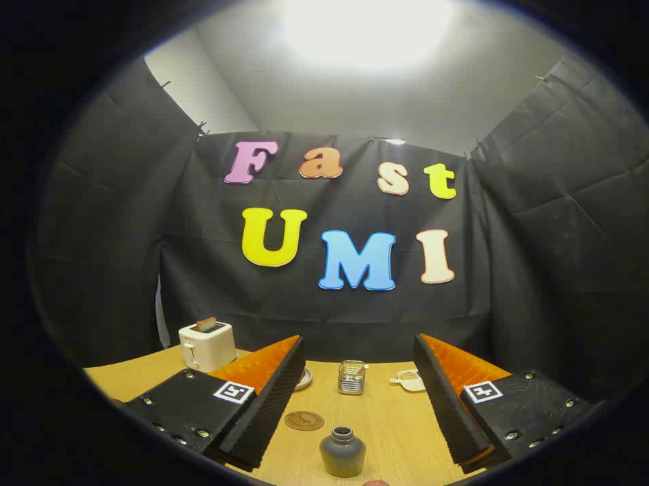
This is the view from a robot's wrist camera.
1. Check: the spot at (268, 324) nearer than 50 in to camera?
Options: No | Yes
Yes
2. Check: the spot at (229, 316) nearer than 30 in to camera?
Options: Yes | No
No
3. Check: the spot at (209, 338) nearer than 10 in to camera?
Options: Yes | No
No
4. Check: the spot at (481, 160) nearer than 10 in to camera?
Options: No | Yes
No
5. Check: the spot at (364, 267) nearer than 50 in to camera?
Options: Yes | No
Yes
